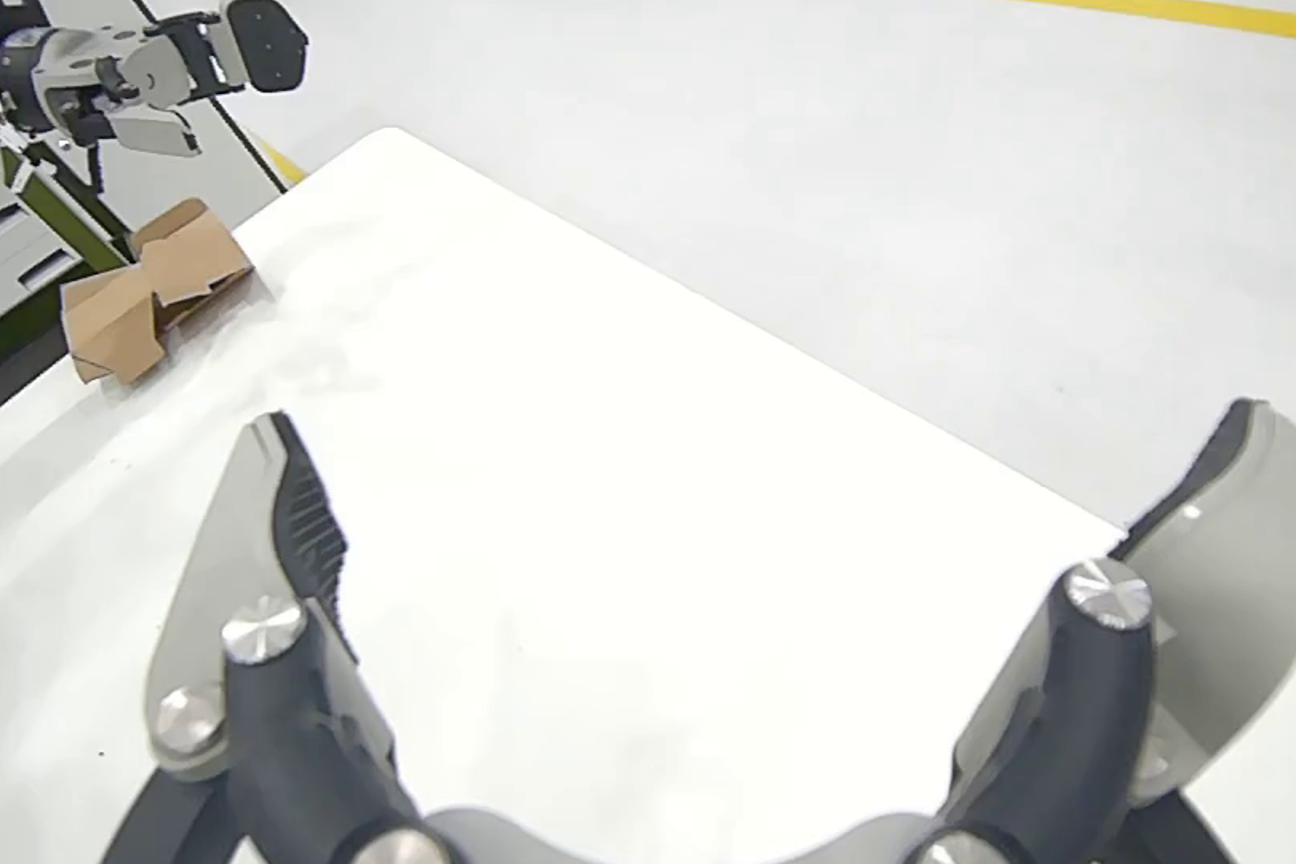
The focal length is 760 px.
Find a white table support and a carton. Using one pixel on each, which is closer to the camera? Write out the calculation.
White table support: pixel (675, 599), depth ≈ 34.4 cm
Carton: pixel (114, 318), depth ≈ 56.5 cm
Depths: 34.4 < 56.5
Answer: white table support
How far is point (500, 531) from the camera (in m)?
0.398
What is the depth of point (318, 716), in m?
0.070
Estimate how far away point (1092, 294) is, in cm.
117.0
